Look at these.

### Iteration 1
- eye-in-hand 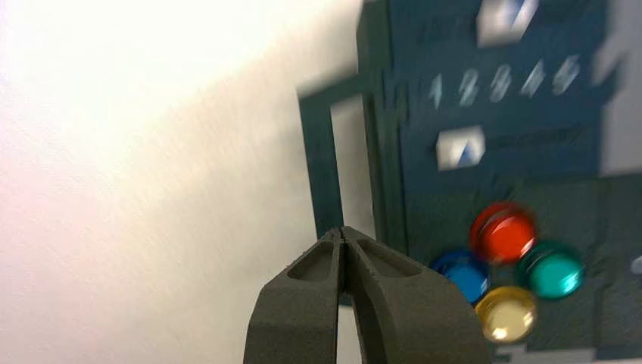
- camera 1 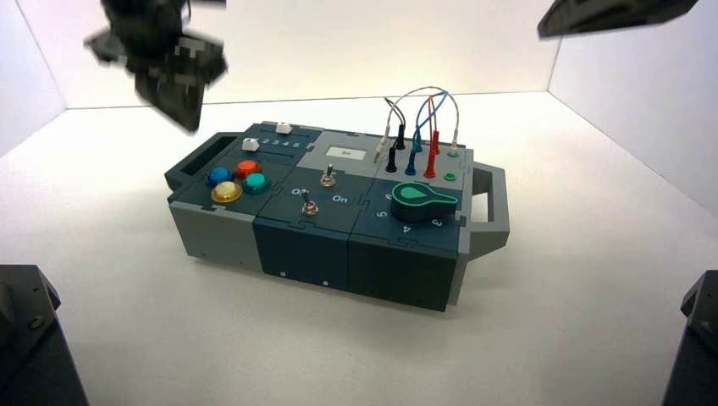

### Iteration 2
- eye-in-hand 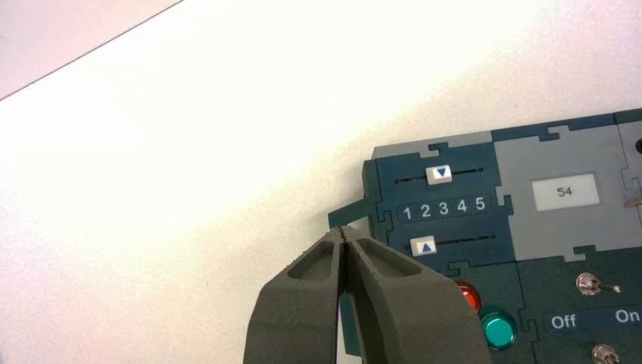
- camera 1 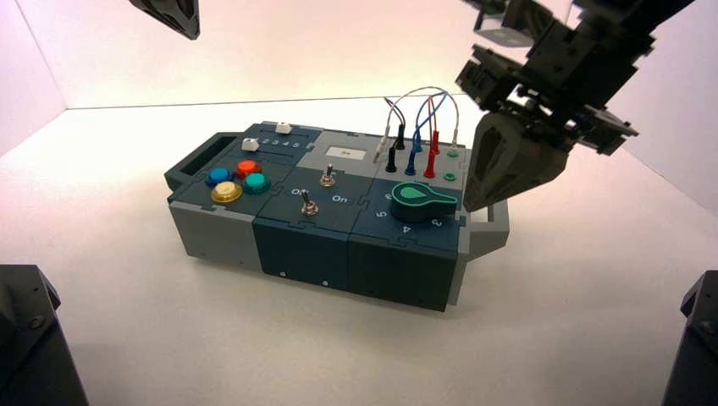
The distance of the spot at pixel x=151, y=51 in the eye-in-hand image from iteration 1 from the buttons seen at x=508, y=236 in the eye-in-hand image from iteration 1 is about 27 centimeters.
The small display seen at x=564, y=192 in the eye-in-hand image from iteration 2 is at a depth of 27 centimeters.
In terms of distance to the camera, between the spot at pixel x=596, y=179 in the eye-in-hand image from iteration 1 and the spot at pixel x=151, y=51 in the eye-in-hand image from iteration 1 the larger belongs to the spot at pixel x=151, y=51 in the eye-in-hand image from iteration 1.
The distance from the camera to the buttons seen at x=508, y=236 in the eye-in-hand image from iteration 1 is 16 centimeters.
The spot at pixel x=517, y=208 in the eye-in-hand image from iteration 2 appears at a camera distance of 27 centimeters.
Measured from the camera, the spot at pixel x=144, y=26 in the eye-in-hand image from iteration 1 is 24 centimeters away.
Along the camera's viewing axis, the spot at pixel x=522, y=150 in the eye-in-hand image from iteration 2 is 27 centimeters out.
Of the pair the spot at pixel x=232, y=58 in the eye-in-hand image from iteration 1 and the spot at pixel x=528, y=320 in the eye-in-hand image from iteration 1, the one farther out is the spot at pixel x=232, y=58 in the eye-in-hand image from iteration 1.
